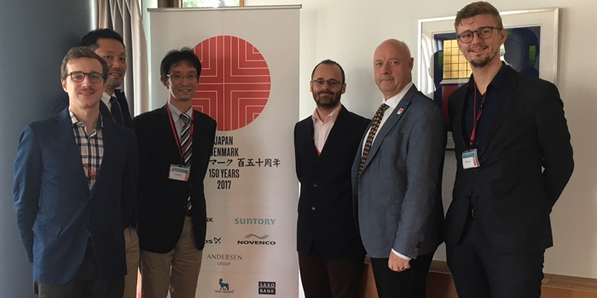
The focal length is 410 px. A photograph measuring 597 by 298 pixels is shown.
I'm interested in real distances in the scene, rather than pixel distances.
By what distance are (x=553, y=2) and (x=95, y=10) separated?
2963 mm

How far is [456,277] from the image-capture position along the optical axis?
188 centimetres

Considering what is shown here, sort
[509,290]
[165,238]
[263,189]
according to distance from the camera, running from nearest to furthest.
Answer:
[509,290]
[165,238]
[263,189]

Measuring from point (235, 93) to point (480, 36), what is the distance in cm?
158

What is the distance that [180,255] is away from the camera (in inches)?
93.0

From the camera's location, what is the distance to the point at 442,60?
263 cm

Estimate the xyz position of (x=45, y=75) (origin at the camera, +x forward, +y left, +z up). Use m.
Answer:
(2.21, 1.35, 0.40)

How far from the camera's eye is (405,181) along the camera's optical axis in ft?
6.31

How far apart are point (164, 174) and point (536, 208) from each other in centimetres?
181

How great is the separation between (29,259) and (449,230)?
182 centimetres

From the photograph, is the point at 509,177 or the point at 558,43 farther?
the point at 558,43

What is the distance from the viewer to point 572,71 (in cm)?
236

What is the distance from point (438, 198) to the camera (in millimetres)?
1976

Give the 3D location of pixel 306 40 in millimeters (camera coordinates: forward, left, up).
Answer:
(3092, -61, 813)

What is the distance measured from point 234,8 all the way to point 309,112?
904 millimetres

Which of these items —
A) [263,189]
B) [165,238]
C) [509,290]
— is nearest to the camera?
[509,290]

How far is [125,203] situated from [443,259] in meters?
2.00

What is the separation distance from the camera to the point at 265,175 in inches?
110

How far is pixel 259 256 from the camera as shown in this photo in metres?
2.82

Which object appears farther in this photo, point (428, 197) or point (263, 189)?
point (263, 189)

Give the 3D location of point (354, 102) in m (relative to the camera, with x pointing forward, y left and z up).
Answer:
(2.96, -0.40, 0.33)

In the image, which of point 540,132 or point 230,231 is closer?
point 540,132

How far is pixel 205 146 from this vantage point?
2.47m
